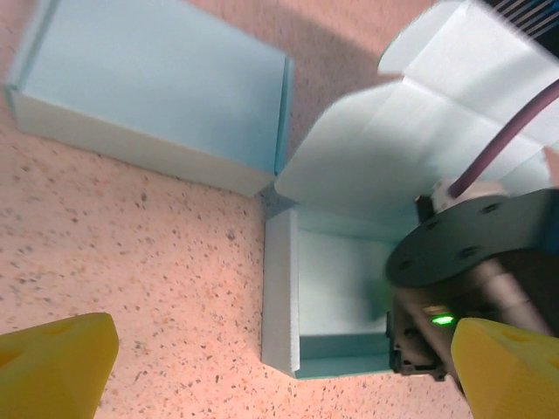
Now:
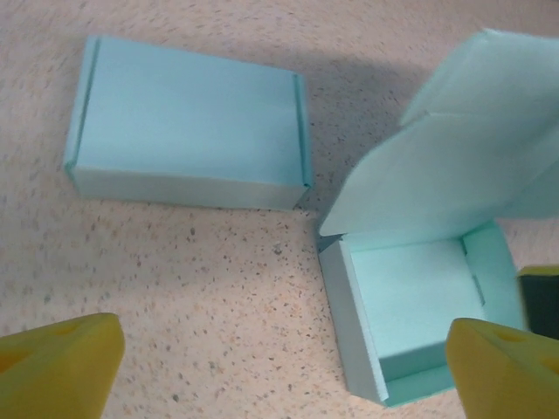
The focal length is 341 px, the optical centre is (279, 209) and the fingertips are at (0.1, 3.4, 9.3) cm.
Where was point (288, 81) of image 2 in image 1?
[278, 63]
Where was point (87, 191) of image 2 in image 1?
[27, 125]
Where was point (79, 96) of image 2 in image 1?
[37, 9]
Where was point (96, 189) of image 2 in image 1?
[39, 125]
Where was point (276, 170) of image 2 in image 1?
[247, 151]
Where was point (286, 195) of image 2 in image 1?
[252, 179]
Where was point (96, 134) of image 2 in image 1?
[51, 60]
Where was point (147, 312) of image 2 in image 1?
[74, 276]
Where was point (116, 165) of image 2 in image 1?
[71, 103]
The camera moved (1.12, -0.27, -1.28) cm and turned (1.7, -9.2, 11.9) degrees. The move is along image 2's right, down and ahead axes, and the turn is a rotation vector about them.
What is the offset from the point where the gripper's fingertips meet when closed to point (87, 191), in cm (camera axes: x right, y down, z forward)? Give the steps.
Match in image 1: (27, 125)
Lens distortion: small
Without the rotation = (27, 125) rotated by (-1.7, 9.2, -11.9) degrees = (95, 186)
Shift in x = 95 - 87 = 8 px, too small to triangulate
Estimated depth ≈ 21.9 cm
Right of the camera = (x - centre x) × depth / focal length = (87 - 279) × 21.9 / 341 = -12.3 cm
Down from the camera = (y - centre y) × depth / focal length = (191 - 209) × 21.9 / 341 = -1.2 cm
From the fingertips = (right, down, depth) - fingertips = (-12.3, -1.2, 21.9) - (0.1, 3.4, 9.3) = (-12.4, -4.6, 12.6) cm
Would closing now pinch that exact spot? no
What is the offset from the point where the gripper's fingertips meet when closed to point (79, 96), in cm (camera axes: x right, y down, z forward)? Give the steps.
Match in image 1: (37, 9)
Lens distortion: small
Without the rotation = (37, 9) rotated by (-1.7, 9.2, -11.9) degrees = (84, 84)
Shift in y = 84 - 96 = -12 px
Pixels from centre = 84 - 209 = -125 px
Depth = (focal length × move down - pixels from centre × move ahead) / shift = (341 × (-0.27) - (-125) × (-1.28)) / (-12) = (-92.07 - 160) / (-12) = -252.07 / (-12) = 21.0 cm
Right of the camera ≈ -12.5 cm
Down from the camera ≈ -7.0 cm
From the fingertips = (right, down, depth) - fingertips = (-12.5, -7.0, 21.0) - (0.1, 3.4, 9.3) = (-12.6, -10.4, 11.7) cm
Would closing now pinch that exact spot? no
